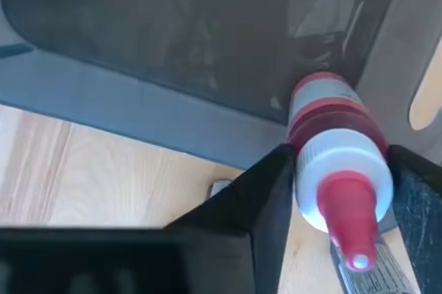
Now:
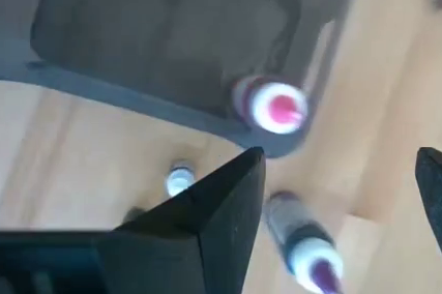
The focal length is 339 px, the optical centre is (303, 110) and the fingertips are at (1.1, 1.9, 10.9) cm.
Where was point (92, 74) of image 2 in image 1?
[91, 56]
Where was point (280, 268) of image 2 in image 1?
out of view
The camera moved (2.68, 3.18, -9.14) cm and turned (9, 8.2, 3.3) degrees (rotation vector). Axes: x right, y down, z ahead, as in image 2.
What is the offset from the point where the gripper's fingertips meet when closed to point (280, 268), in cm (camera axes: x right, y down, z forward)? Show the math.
Match in image 1: out of view, so can't triangulate
Depth ≈ 28.8 cm
Right of the camera ≈ -2.0 cm
Down from the camera ≈ 13.6 cm
Offset = (right, down, depth) − fingertips = (-2.0, 13.6, 28.8) − (1.1, 1.9, 10.9) = (-3.1, 11.7, 17.9) cm
Is that point where the fingertips would close? no
